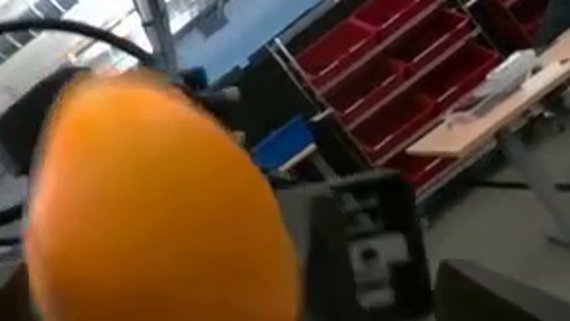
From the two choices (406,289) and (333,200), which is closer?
(333,200)

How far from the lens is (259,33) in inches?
200.84

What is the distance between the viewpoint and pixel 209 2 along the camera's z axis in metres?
5.051

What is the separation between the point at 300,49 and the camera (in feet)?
15.220

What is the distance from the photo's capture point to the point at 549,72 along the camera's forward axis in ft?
8.720

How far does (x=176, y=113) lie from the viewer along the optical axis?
10.5 cm

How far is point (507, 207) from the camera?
390.9cm

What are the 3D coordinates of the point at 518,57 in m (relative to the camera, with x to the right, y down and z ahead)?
(0.947, -0.427, 2.818)

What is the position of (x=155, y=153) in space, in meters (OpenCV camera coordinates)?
(-0.021, -0.001, 0.099)

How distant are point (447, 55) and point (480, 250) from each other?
4.777 feet

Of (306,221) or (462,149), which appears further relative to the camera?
(462,149)

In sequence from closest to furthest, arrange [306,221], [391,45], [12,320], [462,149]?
[12,320] < [306,221] < [462,149] < [391,45]

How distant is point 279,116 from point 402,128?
2.823 ft

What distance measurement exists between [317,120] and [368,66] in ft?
1.650

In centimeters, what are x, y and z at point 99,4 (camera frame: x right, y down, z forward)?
(-130.5, -109.6, 426.1)

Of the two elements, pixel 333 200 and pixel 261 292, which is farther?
pixel 333 200

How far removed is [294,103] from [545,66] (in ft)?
7.001

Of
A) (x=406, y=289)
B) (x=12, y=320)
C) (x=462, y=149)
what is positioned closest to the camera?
(x=12, y=320)

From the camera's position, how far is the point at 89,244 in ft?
0.311

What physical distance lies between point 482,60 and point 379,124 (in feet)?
2.558

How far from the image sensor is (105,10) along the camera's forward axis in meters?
4.298

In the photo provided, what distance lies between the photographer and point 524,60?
277.4cm

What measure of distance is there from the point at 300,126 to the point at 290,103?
313 mm
